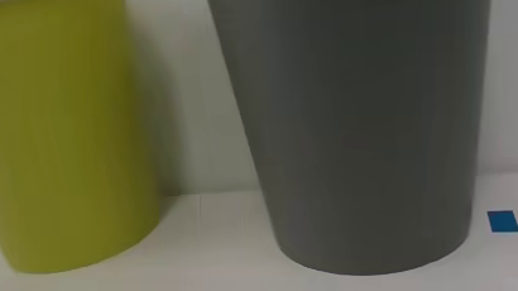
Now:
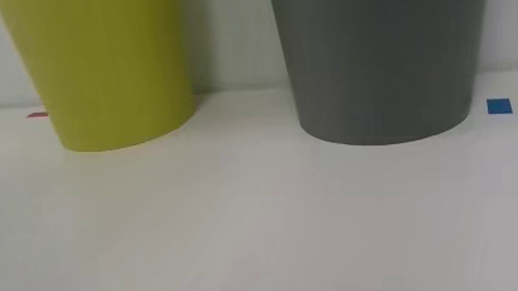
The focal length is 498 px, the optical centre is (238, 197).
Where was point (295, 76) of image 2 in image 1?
[269, 191]
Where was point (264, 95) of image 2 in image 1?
[239, 200]
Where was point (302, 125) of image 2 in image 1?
[279, 246]
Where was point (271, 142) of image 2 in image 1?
[243, 265]
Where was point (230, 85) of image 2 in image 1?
[202, 187]
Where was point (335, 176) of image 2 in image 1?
out of view
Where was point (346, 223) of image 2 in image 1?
out of view
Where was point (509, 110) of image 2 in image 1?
[515, 228]
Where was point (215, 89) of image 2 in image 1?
[186, 191]
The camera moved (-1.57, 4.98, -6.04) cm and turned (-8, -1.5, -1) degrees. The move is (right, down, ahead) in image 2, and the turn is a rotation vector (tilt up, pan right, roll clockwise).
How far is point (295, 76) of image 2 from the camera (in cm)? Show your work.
Same point in image 1: (269, 191)
Lens distortion: small
Corrected for the turn = (269, 191) rotated by (8, 1.5, 1) degrees = (283, 121)
Shift in y = 121 - 76 = 45 px
Pixels from centre = 121 - 197 = -76 px
Depth = (focal length * move down - pixels from centre * move ahead) / shift = (498 * 4.98 - (-76) * (-6.04)) / 45 = (2480.04 - 459.04) / 45 = 2021 / 45 = 44.9 cm
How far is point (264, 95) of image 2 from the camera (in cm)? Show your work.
Same point in image 1: (239, 200)
Lens distortion: small
Corrected for the turn = (239, 200) rotated by (8, 1.5, 1) degrees = (253, 130)
Shift in y = 130 - 95 = 35 px
Pixels from centre = 130 - 197 = -67 px
Depth = (focal length * move down - pixels from centre * move ahead) / shift = (498 * 4.98 - (-67) * (-6.04)) / 35 = (2480.04 - 404.68) / 35 = 2075.36 / 35 = 59.3 cm
